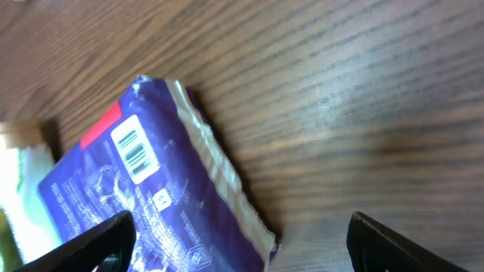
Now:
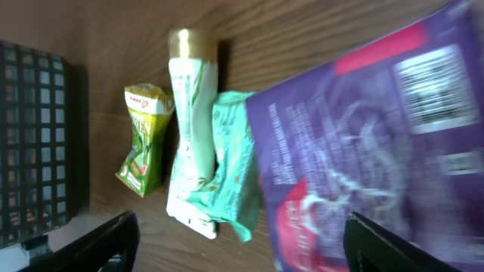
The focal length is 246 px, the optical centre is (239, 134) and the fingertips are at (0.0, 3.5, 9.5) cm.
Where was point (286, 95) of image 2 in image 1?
[60, 173]
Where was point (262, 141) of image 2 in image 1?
[57, 218]
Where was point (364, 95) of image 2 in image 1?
[102, 161]
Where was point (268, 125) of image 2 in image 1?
[56, 202]
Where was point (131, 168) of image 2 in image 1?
out of view
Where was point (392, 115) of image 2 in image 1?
[121, 173]
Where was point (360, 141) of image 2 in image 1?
[113, 198]
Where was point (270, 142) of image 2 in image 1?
[62, 217]
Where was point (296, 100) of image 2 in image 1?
[66, 176]
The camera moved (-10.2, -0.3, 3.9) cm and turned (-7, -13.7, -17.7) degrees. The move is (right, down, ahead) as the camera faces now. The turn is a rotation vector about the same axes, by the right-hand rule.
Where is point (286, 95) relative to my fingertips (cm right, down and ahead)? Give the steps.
In image 1: (60, 173)
Lens distortion: small
Corrected for the turn = (60, 173) rotated by (7, 13.7, 17.7) degrees = (139, 99)
Disparity in x = 139 - 286 = -147 px
Pixels from centre = 139 - 239 = -100 px
Depth = (focal length * move right - pixels from centre * move ahead) / disparity = (246 * (-10.2) - (-100) * 3.9) / (-147) = (-2509.2 - (-390)) / (-147) = -2119.2 / (-147) = 14.4 cm
Right of the camera = (x - centre x) * depth / focal length = (286 - 239) * 14.4 / 246 = 2.8 cm
Down from the camera = (y - centre y) * depth / focal length = (95 - 134) * 14.4 / 246 = -2.3 cm
From the fingertips = (right, down, depth) - fingertips = (2.8, -2.3, 14.4) - (0.0, 3.5, 9.5) = (2.8, -5.8, 4.9) cm
Between the fingers? no
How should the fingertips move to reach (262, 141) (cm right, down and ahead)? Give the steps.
In image 1: (57, 218)
Lens distortion: small
Corrected for the turn = (57, 218) rotated by (7, 13.7, 17.7) degrees = (128, 136)
Disparity in x = 128 - 262 = -134 px
Pixels from centre = 128 - 239 = -111 px
Depth = (focal length * move right - pixels from centre * move ahead) / disparity = (246 * (-10.2) - (-111) * 3.9) / (-134) = (-2509.2 - (-432.9)) / (-134) = -2076.3 / (-134) = 15.5 cm
Right of the camera = (x - centre x) * depth / focal length = (262 - 239) * 15.5 / 246 = 1.4 cm
Down from the camera = (y - centre y) * depth / focal length = (141 - 134) * 15.5 / 246 = 0.4 cm
From the fingertips = (right, down, depth) - fingertips = (1.4, 0.4, 15.5) - (0.0, 3.5, 9.5) = (1.4, -3.1, 6.0) cm
Between the fingers? no
